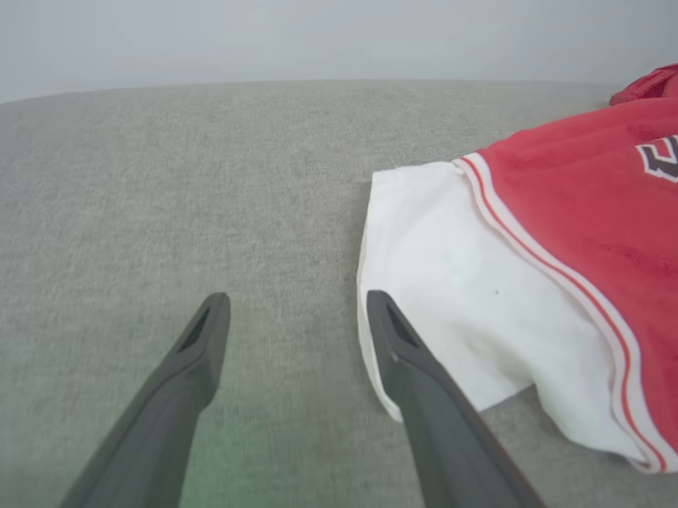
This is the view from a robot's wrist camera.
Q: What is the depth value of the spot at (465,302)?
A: 15.6 centimeters
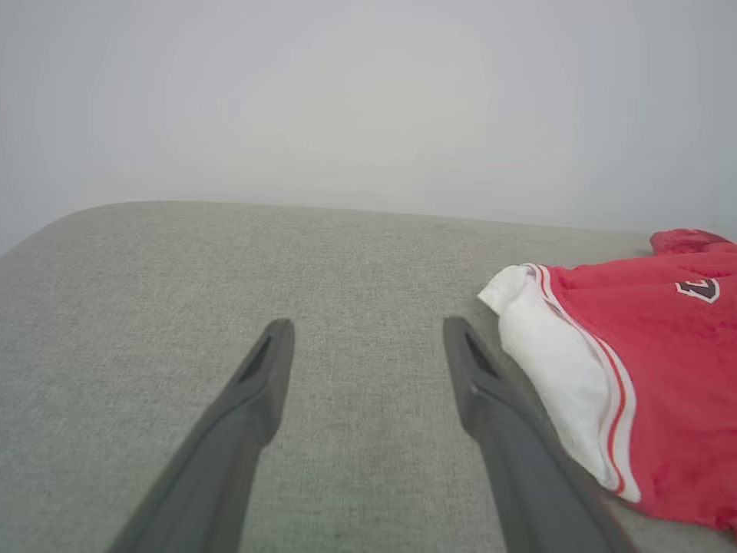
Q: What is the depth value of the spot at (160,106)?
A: 47.4 centimeters
